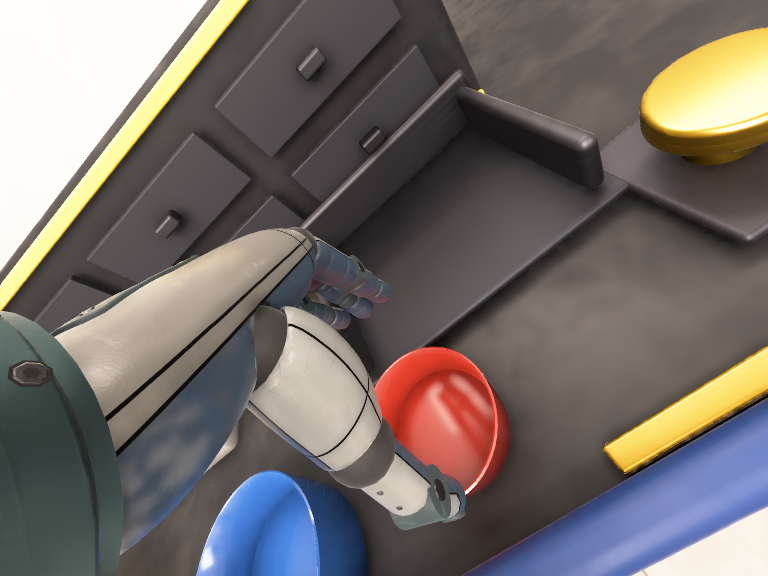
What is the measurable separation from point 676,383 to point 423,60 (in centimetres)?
30.3

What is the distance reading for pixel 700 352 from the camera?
6.57 inches

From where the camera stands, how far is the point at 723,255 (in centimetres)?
18.0

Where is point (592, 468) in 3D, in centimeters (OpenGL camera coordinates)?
(10.8, -9.4, -17.1)

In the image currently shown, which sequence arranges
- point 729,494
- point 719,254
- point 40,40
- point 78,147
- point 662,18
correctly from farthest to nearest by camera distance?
point 78,147, point 40,40, point 662,18, point 719,254, point 729,494

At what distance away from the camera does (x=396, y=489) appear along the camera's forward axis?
0.101 metres

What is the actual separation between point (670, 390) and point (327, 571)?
20.8 centimetres

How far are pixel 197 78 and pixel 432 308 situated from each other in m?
0.258

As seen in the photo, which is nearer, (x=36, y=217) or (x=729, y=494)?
(x=729, y=494)

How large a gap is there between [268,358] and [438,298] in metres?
0.197

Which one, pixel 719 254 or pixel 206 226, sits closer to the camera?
pixel 719 254

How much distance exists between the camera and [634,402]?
173mm

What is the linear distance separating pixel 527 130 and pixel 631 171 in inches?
2.84

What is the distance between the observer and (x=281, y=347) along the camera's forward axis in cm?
8.0

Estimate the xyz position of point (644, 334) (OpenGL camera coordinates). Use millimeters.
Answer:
(146, -26, -184)

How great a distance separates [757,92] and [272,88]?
0.977ft

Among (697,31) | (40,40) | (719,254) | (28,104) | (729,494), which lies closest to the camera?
(729,494)

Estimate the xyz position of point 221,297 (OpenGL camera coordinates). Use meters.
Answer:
(-0.036, -0.002, -0.073)

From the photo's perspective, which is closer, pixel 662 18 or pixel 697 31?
pixel 697 31

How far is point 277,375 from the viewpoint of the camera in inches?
3.04

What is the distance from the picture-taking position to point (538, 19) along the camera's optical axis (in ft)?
1.256

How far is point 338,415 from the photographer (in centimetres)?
8.4

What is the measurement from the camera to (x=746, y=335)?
160 millimetres
